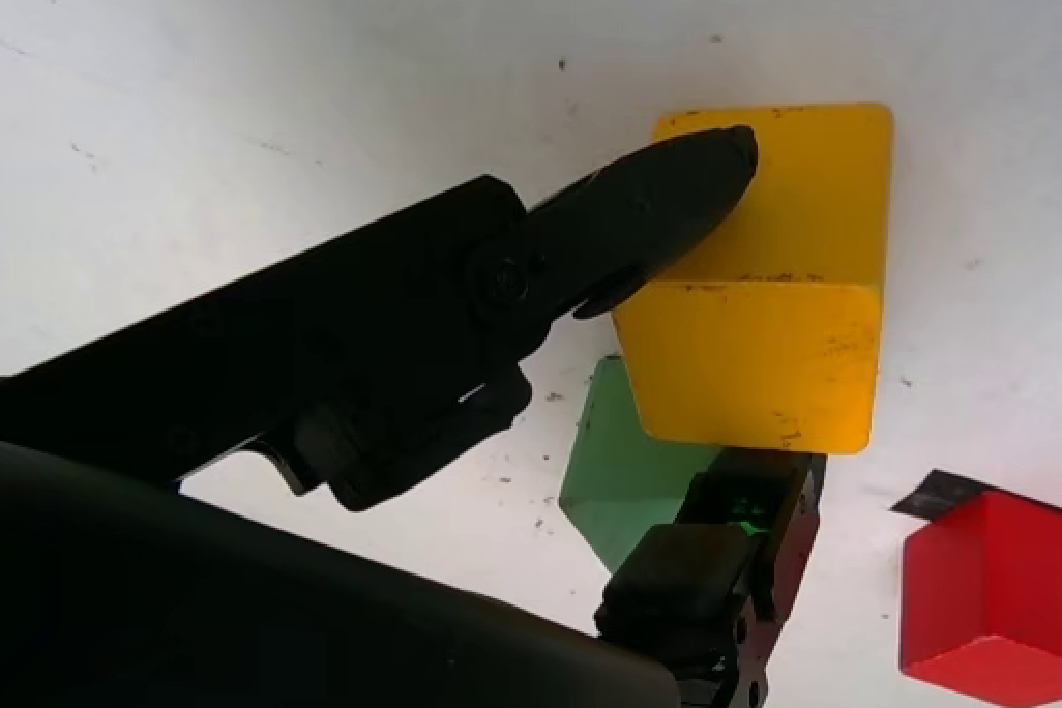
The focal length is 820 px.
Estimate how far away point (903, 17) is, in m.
0.140
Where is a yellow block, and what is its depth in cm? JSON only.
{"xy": [756, 319], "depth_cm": 14.2}
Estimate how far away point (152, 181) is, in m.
0.218
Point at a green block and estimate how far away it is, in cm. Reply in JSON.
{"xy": [626, 485], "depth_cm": 20.5}
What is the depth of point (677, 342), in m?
0.152
